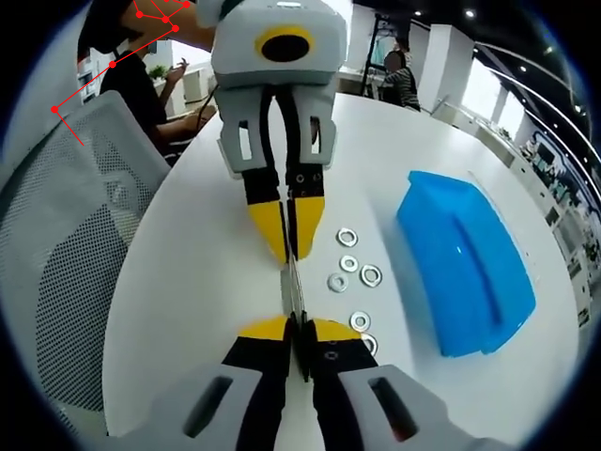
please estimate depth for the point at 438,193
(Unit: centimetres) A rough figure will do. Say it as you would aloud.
eighteen centimetres
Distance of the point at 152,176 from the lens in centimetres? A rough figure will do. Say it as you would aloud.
twenty centimetres
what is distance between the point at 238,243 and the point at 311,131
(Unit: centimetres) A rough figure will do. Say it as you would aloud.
ten centimetres
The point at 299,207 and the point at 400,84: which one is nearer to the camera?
the point at 299,207
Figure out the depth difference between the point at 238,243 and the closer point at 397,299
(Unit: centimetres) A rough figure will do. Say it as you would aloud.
two centimetres
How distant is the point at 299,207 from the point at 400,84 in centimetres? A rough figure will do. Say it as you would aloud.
two hundred twenty-nine centimetres
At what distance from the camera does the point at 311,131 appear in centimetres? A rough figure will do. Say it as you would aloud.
twelve centimetres
